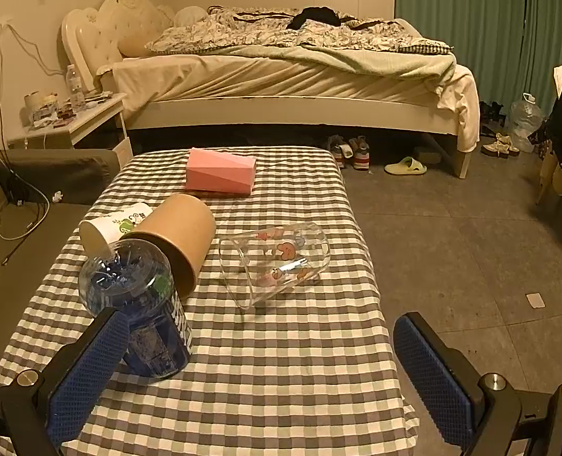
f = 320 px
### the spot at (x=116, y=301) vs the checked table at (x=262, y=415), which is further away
The checked table at (x=262, y=415).

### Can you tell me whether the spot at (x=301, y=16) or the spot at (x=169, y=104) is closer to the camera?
The spot at (x=169, y=104).

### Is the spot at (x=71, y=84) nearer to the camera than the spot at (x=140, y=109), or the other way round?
The spot at (x=71, y=84).

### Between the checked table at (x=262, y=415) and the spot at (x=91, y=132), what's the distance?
About 137.9 cm.

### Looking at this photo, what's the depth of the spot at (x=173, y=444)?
About 19.4 cm.

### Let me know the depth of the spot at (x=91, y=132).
About 117.7 cm.

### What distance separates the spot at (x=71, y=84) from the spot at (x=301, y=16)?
About 149.7 cm.

